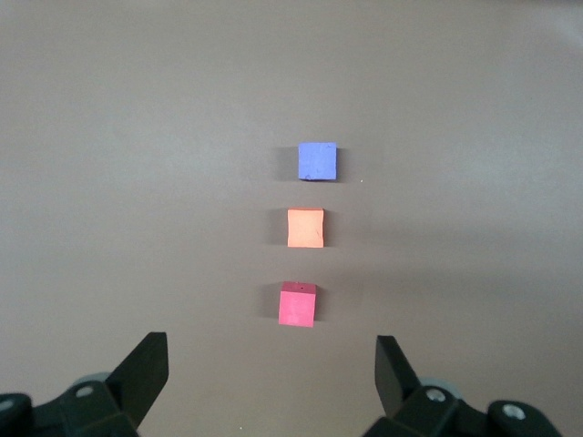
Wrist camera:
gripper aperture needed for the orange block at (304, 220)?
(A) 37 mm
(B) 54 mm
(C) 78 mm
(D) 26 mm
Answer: B
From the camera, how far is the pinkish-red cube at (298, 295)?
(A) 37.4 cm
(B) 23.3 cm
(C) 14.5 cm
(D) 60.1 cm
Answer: D
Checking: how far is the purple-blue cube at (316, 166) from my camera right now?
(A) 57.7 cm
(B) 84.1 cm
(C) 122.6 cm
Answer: A
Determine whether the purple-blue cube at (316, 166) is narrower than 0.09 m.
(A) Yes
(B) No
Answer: A
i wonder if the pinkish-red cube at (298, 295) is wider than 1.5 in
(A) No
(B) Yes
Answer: B
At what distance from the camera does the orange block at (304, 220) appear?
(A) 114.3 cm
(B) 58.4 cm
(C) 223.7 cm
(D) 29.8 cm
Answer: B
